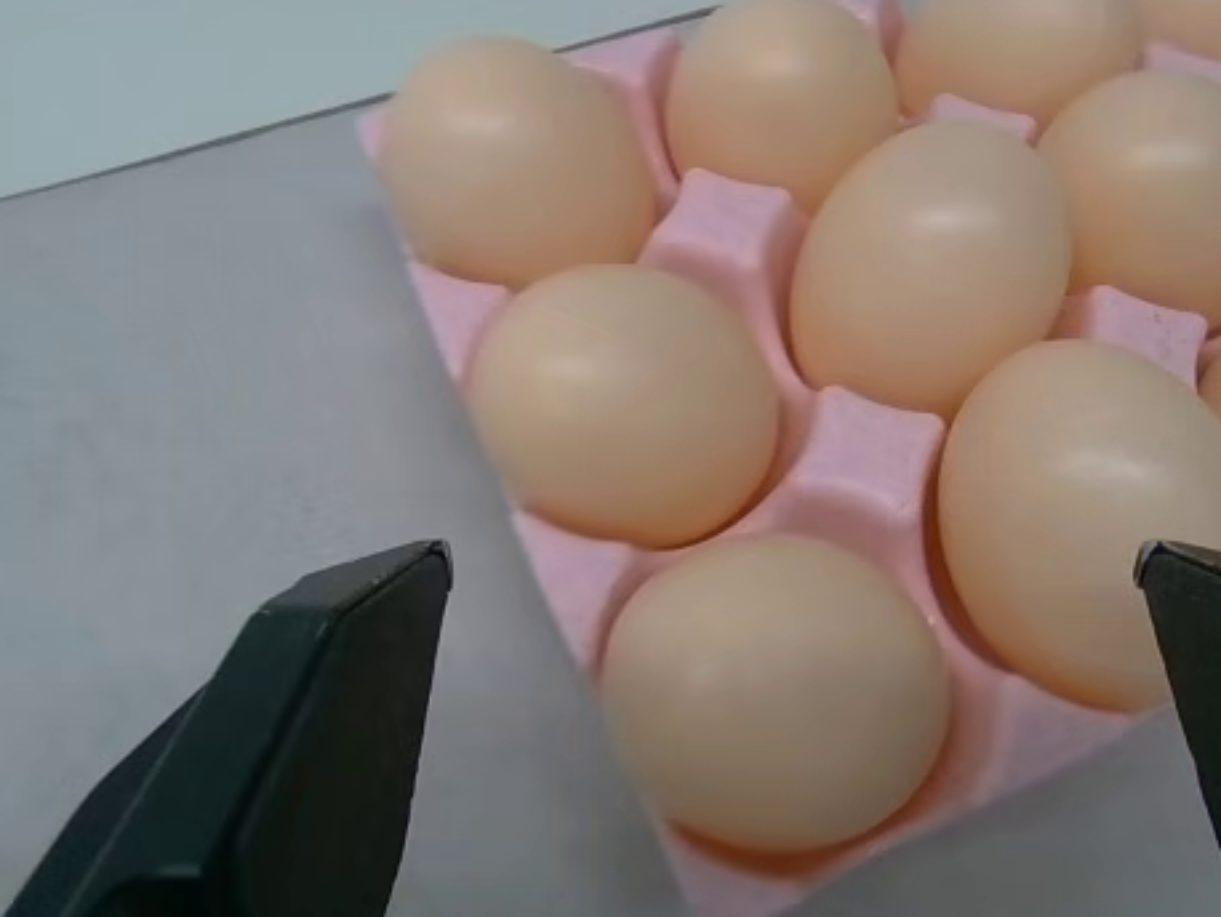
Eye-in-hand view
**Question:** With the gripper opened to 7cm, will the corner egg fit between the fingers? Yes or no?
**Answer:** yes

